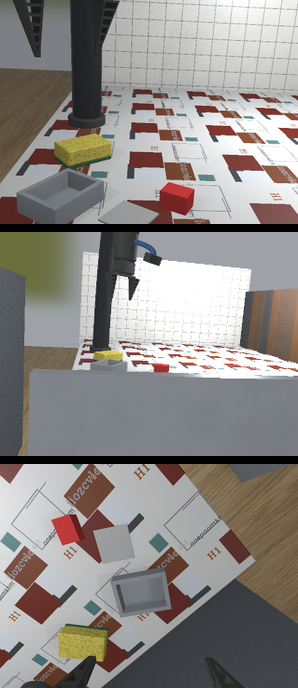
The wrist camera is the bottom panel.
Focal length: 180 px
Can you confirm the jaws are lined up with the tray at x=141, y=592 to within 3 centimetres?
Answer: no
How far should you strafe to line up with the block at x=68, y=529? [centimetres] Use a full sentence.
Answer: The horizontal offset in the image from the tool tip to the block at x=68, y=529 is 13.1 centimetres to the left.
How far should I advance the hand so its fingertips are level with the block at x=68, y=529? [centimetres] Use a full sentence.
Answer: To be level with the block at x=68, y=529, the gripper must still advance 18.9 centimetres.
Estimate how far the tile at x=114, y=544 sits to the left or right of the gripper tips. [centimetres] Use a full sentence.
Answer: The left-right offset of the tile at x=114, y=544 with respect to the end effector is 6.6 centimetres to the left.
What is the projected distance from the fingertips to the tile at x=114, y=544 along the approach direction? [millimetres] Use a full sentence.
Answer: Along where the gripper points, the separation between its tips and the tile at x=114, y=544 is 215 millimetres.
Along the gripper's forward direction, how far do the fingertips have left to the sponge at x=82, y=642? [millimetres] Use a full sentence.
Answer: Along the gripper's pointing direction, the sponge at x=82, y=642 lies ahead of the fingertips by 187 millimetres.
